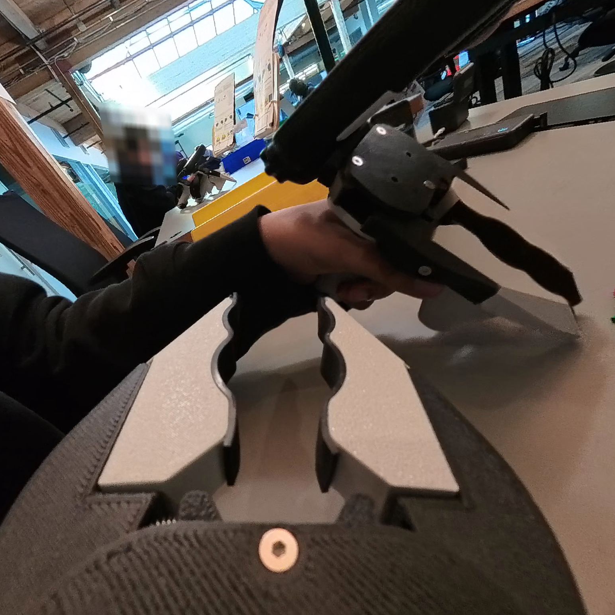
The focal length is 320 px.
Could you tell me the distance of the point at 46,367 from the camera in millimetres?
252

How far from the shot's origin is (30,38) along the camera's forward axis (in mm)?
4260

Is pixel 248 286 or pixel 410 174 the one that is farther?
pixel 248 286

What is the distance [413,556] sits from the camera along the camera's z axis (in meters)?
0.05

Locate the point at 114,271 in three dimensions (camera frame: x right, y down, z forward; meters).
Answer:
(-0.591, -0.107, 0.946)

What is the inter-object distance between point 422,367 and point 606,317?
0.328ft

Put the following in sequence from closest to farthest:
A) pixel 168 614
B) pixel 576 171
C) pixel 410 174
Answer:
pixel 168 614 < pixel 410 174 < pixel 576 171

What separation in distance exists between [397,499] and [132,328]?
242 mm

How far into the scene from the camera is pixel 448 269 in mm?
158

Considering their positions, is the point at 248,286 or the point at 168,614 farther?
the point at 248,286

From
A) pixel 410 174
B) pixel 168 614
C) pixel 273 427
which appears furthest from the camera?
pixel 273 427

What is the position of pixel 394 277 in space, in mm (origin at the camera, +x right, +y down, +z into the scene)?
(49, -16, 193)

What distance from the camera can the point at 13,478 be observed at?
0.639 ft

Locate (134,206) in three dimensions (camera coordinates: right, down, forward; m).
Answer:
(-1.007, -0.577, 1.833)

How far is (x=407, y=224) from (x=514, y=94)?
265.2cm

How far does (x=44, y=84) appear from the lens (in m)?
4.87

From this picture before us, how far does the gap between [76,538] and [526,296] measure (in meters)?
0.20

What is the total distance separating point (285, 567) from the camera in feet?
0.16

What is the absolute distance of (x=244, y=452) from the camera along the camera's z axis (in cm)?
21.7

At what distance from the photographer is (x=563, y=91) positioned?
0.57 meters

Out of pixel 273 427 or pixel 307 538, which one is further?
pixel 273 427

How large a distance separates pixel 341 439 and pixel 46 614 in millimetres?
55
